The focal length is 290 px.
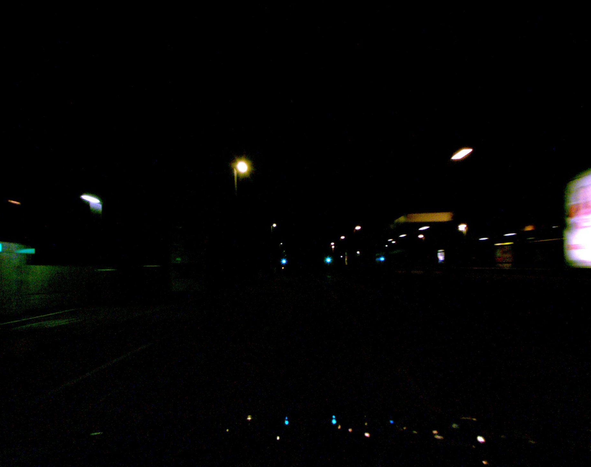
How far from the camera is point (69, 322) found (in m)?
8.55

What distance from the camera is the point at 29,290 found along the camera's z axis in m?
10.7

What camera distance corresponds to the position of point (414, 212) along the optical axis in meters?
13.9

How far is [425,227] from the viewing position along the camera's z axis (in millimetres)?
15086

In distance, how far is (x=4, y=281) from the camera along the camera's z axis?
8.76 m

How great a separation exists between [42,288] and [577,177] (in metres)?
15.6

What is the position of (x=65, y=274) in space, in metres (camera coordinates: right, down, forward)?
(-8.85, 1.67, 11.67)

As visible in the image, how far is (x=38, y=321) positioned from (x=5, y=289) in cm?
122

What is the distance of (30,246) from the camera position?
77.6 feet

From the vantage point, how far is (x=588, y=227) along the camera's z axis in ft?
15.6

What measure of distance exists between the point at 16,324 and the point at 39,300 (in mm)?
2768

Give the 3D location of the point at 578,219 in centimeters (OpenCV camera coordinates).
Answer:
(491, -23, 487)

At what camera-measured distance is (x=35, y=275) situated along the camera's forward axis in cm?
1091

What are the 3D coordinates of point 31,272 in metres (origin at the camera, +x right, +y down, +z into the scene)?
(-9.33, 1.48, 10.80)

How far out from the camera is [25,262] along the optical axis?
29.3ft
